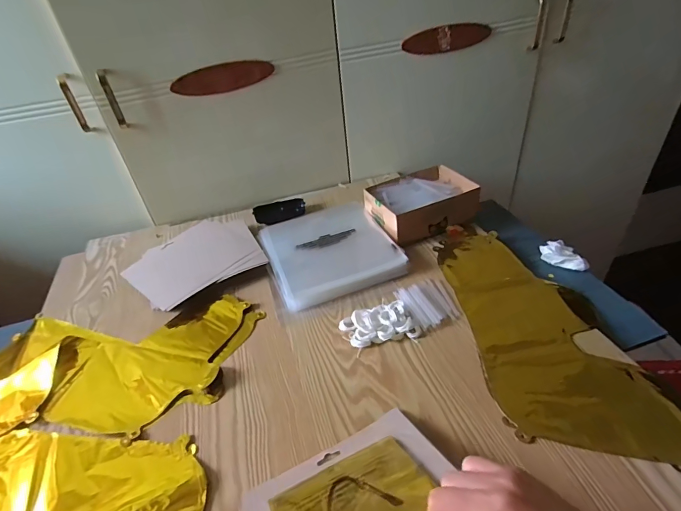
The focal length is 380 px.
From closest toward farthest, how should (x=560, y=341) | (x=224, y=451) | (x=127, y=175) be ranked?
(x=224, y=451), (x=560, y=341), (x=127, y=175)

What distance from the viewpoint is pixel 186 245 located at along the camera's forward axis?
73.8 centimetres

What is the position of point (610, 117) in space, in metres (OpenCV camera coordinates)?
(0.777, -0.397, 1.128)

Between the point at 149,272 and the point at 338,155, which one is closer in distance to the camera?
the point at 149,272

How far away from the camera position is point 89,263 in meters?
0.765

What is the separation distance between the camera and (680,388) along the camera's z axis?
839 millimetres

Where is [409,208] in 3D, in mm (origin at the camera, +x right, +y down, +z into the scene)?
(130, -88, 731)

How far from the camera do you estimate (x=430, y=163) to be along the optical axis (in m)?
1.052

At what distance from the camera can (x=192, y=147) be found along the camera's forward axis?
80.3cm

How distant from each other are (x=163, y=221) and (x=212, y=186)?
0.136m

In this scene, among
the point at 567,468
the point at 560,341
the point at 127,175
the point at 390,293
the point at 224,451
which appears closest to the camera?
the point at 567,468

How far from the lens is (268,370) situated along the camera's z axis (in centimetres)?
52.8

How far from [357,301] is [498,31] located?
70.5 centimetres

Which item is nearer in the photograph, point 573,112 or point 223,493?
point 223,493

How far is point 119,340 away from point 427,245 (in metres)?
0.542

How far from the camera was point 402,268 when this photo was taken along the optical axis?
2.120 feet

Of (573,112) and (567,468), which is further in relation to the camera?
(573,112)

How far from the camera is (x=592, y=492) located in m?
0.383

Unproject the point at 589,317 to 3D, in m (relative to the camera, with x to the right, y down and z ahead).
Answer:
(0.361, 0.091, 0.567)

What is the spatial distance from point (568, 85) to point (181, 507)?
1337mm

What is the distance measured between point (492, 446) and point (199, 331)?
1.414 feet

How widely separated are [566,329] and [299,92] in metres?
0.666

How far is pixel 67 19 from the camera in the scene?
63.4 centimetres
